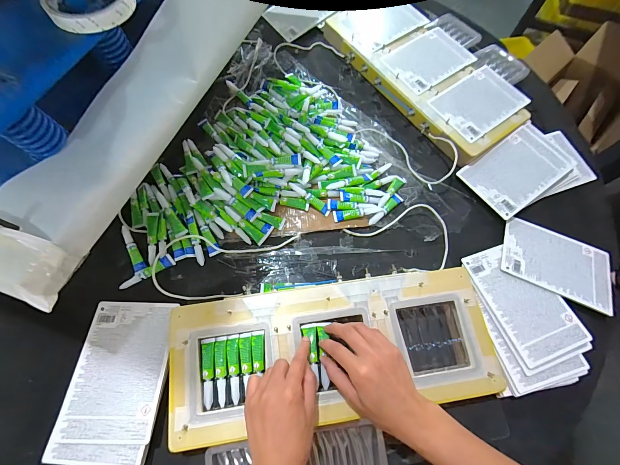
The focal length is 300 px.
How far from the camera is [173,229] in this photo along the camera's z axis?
1.522 feet

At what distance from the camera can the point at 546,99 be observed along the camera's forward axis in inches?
24.47

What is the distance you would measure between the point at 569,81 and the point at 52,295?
1.77 metres

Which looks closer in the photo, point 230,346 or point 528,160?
point 230,346

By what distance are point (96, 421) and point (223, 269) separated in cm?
23.8

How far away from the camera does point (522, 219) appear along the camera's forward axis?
51.1cm

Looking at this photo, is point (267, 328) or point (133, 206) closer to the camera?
point (267, 328)

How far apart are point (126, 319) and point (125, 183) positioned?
19.5 cm

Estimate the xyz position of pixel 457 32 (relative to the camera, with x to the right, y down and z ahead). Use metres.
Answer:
(0.330, -0.449, 0.665)

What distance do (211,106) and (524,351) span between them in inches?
26.01

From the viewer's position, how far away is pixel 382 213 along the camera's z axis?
49.7 centimetres

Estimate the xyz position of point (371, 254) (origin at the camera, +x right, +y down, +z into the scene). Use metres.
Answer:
(0.100, 0.036, 0.483)

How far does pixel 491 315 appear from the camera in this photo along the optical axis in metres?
0.43

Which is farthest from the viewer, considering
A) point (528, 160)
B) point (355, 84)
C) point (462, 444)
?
point (355, 84)

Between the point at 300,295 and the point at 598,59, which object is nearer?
the point at 300,295

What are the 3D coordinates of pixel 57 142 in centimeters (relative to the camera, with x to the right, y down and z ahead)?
(-28.8, -10.2, 33.7)

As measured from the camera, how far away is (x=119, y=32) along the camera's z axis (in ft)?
1.19

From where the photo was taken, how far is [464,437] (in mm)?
314

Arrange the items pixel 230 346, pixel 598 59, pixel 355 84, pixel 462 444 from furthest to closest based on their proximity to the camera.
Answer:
1. pixel 598 59
2. pixel 355 84
3. pixel 230 346
4. pixel 462 444

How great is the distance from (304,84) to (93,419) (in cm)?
62.4

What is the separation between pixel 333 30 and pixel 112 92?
1.558 ft

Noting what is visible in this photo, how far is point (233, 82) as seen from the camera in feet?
1.96

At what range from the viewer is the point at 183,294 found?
1.466 ft
